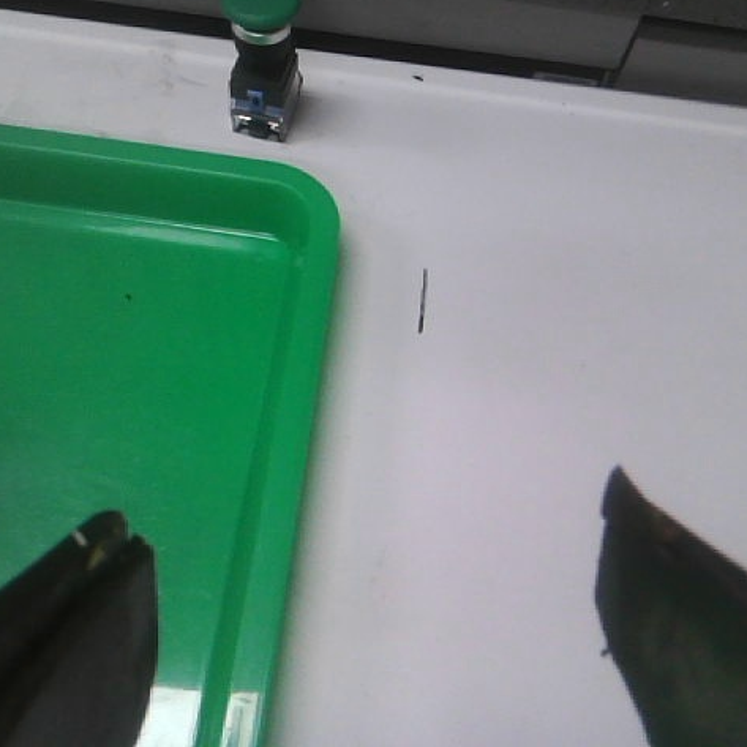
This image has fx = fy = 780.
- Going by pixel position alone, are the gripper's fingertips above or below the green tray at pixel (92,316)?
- below
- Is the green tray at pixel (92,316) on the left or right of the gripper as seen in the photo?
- left
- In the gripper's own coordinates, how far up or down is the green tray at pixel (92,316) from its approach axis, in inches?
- 1.6 inches down
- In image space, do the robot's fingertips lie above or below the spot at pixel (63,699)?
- above
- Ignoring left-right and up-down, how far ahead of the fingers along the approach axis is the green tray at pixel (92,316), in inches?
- 9.5 inches
